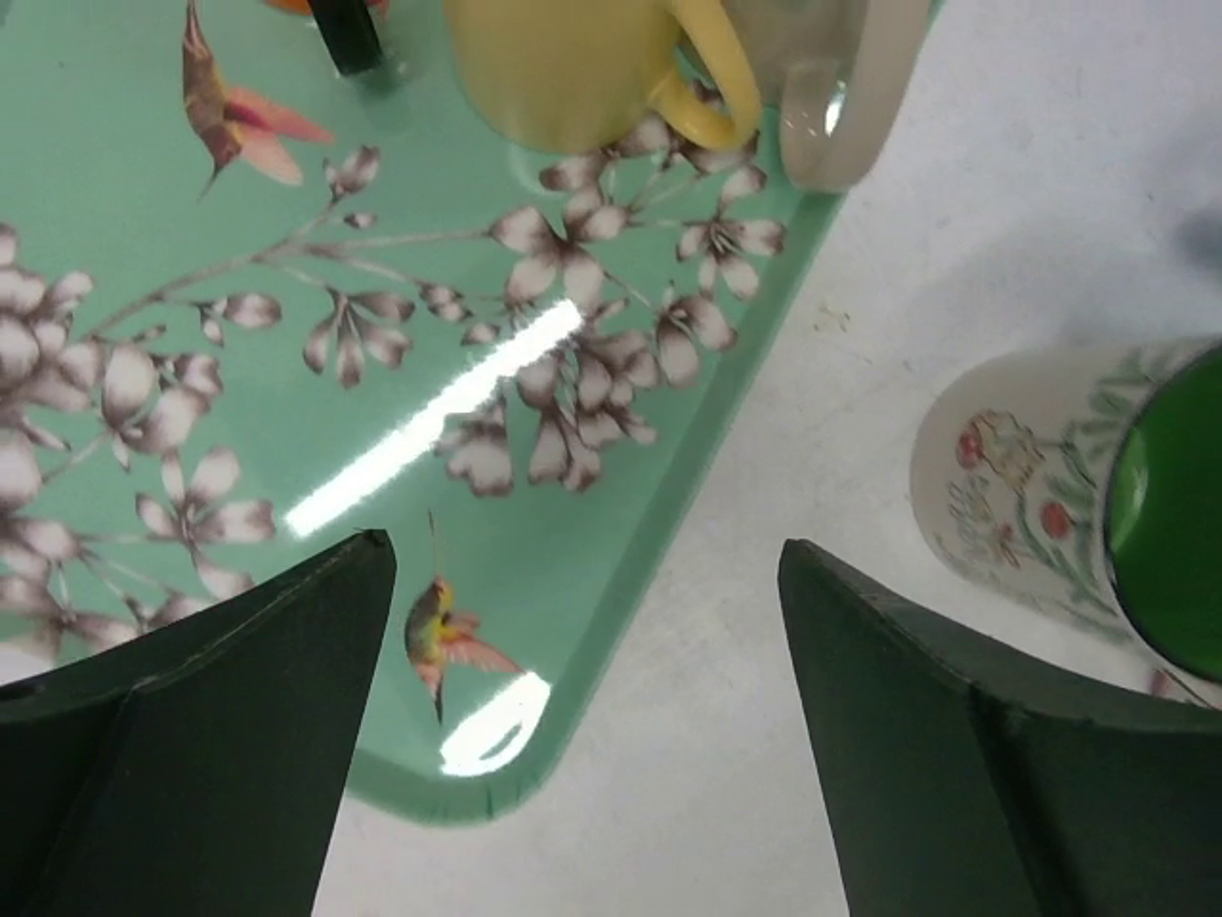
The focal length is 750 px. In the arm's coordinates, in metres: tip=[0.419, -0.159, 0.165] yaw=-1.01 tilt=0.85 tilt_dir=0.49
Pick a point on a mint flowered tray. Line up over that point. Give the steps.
Mint flowered tray: pixel (287, 383)
Spot straight below the gripper: (566, 495)
Error right in the image: about -0.105 m
Error up in the image: about 0.042 m
Image right, in the arm's axes = (cos(yaw), sin(yaw)) = (cos(-1.01), sin(-1.01)) = (0.532, -0.847)
Image up, in the arm's axes = (-sin(yaw), cos(yaw)) = (0.847, 0.532)
Move = error right * image right + error up * image up = -0.105 * (0.532, -0.847) + 0.042 * (0.847, 0.532) = (-0.020, 0.111) m
New position = tip + move = (0.419, -0.159) + (-0.020, 0.111) = (0.399, -0.048) m
Length of the move = sqrt((-0.020)^2 + 0.111^2) = 0.113 m
Lined up before moving (within 0.02 m)? 0.113 >= 0.02, so no
